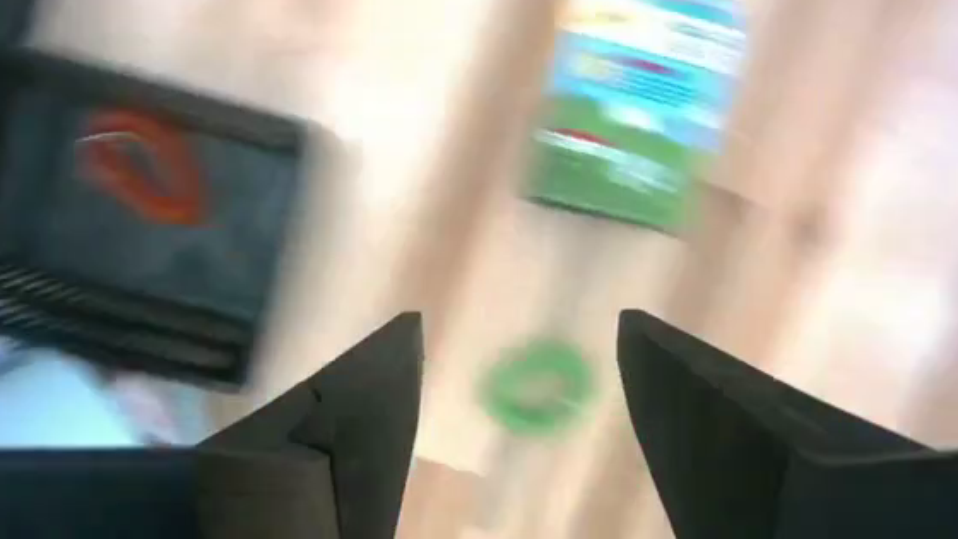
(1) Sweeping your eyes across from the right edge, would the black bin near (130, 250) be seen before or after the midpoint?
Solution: After.
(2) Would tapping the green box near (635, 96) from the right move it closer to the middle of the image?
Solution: Yes.
